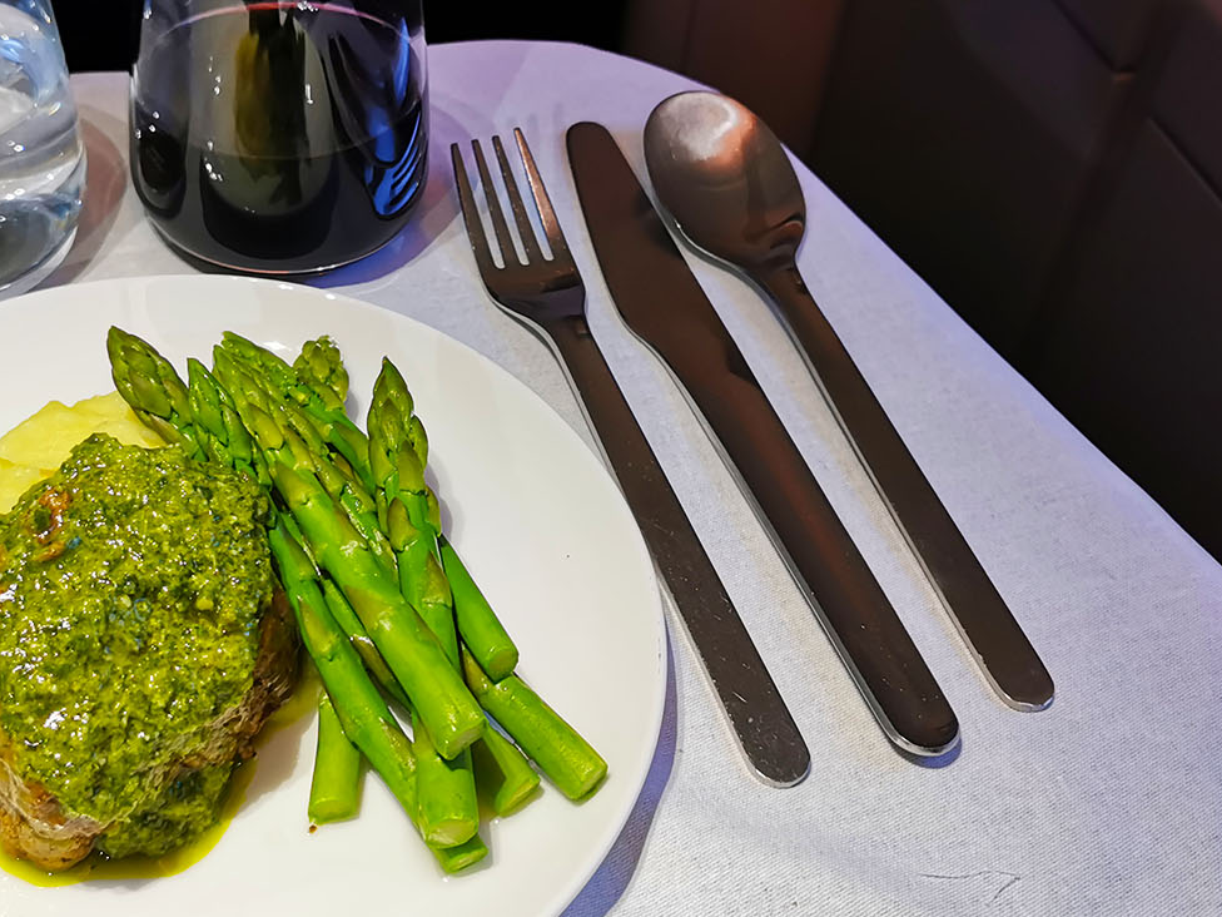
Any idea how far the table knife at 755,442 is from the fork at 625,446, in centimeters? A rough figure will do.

Around 3cm.

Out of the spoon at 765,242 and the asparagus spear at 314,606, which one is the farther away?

The spoon.

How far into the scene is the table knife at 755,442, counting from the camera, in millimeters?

Around 459mm.

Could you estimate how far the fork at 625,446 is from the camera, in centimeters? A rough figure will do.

Around 45cm.

